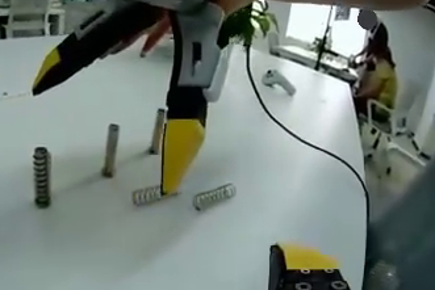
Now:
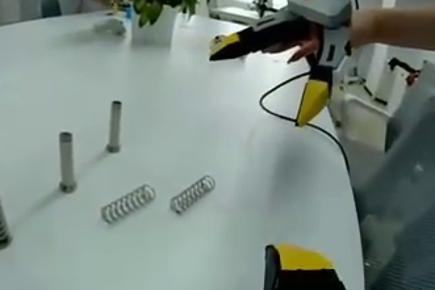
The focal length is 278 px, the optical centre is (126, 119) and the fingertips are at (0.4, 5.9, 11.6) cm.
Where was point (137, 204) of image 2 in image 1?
[164, 196]
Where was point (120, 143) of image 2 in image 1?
[159, 147]
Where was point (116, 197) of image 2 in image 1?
[147, 186]
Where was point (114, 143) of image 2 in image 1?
[155, 146]
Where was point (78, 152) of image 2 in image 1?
[121, 148]
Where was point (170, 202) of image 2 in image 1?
[193, 199]
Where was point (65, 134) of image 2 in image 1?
[113, 126]
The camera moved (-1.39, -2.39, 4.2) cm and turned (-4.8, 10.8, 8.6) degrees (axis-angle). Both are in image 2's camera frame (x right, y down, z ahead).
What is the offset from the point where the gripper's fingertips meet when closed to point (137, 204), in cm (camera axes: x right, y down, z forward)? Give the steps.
Match in image 1: (164, 196)
Lens distortion: small
With the camera's turn undone = (164, 196) rotated by (4.8, -10.8, -8.6) degrees = (120, 168)
Disparity in y = 168 - 204 = -36 px
Pixels from centre = 168 - 119 = 49 px
Depth = (focal length · move down - pixels from centre · move ahead) / disparity = (278 · (-2.39) - 49 · 4.2) / (-36) = (-664.42 - 205.8) / (-36) = -870.22 / (-36) = 24.2 cm
Right of the camera ≈ 1.1 cm
Down from the camera ≈ 7.7 cm
Offset = (right, down, depth) - fingertips = (1.1, 7.7, 24.2) - (0.4, 5.9, 11.6) = (0.7, 1.8, 12.6) cm
Is that point where the fingertips would close? no
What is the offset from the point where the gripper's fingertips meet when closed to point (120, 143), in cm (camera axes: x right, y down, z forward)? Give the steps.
Match in image 1: (159, 147)
Lens distortion: small
With the camera's turn undone = (159, 147) rotated by (4.8, -10.8, -8.6) degrees = (109, 122)
Disparity in y = 122 - 143 = -21 px
Pixels from centre = 122 - 119 = 3 px
Depth = (focal length · move down - pixels from centre · move ahead) / disparity = (278 · (-2.39) - 3 · 4.2) / (-21) = (-664.42 - 12.6) / (-21) = -677.02 / (-21) = 32.2 cm
Right of the camera = (x - centre x) · depth / focal length = (120 - 126) · 32.2 / 278 = -0.7 cm
Down from the camera = (y - centre y) · depth / focal length = (143 - 119) · 32.2 / 278 = 2.8 cm
Offset = (right, down, depth) - fingertips = (-0.7, 2.8, 32.2) - (0.4, 5.9, 11.6) = (-1.1, -3.1, 20.6) cm
Is that point where the fingertips would close? no
